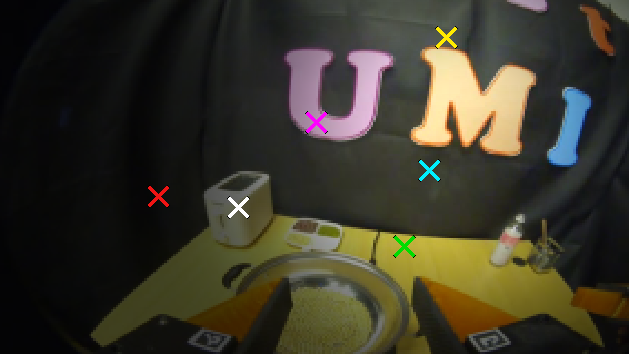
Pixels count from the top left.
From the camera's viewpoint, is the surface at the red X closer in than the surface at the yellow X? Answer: Nope.
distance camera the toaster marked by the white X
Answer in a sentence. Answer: It's 0.556 m away.
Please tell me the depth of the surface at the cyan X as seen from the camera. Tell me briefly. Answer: Depth: 0.612 m.
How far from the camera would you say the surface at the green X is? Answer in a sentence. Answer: I'd estimate 0.644 m.
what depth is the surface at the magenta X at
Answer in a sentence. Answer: The camera is 0.658 m from the surface at the magenta X.
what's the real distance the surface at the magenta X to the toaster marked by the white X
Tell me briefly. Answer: Somewhere around 0.330 m.
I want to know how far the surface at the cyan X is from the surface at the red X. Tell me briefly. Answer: Roughly 0.810 m in a straight line.
